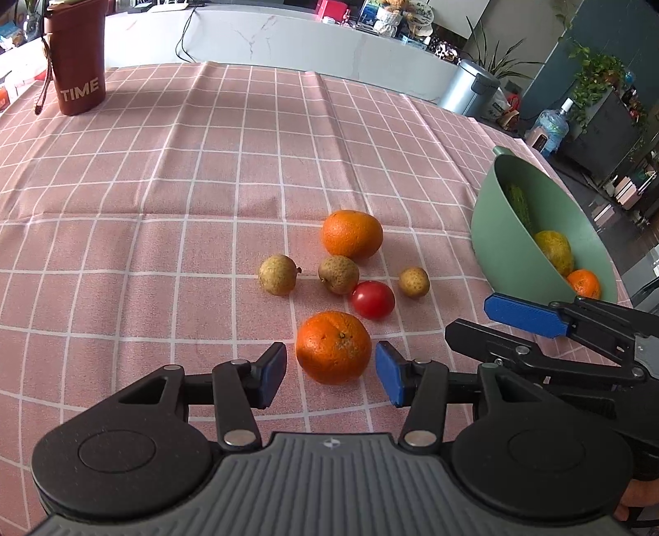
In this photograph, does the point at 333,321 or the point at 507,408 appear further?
the point at 333,321

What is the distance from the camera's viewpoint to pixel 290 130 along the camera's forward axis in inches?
12.20

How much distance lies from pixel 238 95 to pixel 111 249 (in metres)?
0.262

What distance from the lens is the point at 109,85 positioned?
0.935 feet

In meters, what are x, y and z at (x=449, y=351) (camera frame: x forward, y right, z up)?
(0.215, 0.089, -0.057)

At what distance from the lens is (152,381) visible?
81mm

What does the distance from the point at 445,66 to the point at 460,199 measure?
5.439 feet

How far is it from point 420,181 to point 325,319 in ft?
0.772

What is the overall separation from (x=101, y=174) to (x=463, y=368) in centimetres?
34.5

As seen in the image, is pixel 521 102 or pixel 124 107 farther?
pixel 521 102

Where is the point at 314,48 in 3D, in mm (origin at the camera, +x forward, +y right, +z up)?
(1243, -86, 1149)

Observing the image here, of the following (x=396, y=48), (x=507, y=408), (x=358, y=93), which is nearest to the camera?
(x=507, y=408)

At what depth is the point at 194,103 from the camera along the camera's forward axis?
295mm

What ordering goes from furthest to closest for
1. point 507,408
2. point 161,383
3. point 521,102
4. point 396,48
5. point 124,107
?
1. point 521,102
2. point 396,48
3. point 124,107
4. point 161,383
5. point 507,408

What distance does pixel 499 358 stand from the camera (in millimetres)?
123

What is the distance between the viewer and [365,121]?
0.369 metres

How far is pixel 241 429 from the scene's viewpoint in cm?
6.1

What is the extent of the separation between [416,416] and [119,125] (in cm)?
36.6

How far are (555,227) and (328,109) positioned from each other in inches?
12.95

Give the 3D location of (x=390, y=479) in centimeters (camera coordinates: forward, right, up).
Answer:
(4.8, 1.1, -3.8)

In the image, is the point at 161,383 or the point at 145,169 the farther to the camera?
the point at 145,169

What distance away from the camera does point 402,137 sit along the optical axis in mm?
374

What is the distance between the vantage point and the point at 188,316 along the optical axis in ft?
0.571
